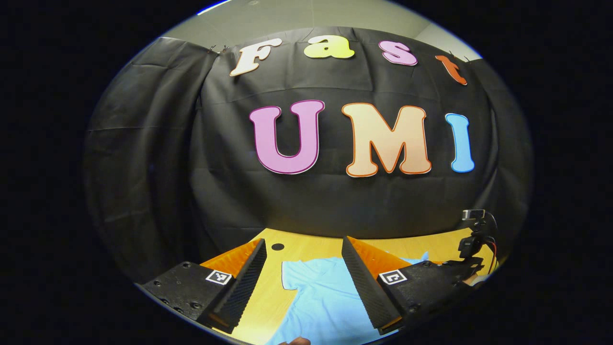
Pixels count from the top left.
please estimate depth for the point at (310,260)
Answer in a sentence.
The estimated depth of the point at (310,260) from the camera is 451 millimeters.
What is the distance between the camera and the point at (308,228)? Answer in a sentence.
The point at (308,228) sits 596 millimeters from the camera.
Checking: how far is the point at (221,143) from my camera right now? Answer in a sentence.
The distance from the camera to the point at (221,143) is 595 millimeters.
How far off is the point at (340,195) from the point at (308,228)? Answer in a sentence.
The segment joining the point at (308,228) and the point at (340,195) has a length of 211 millimeters.
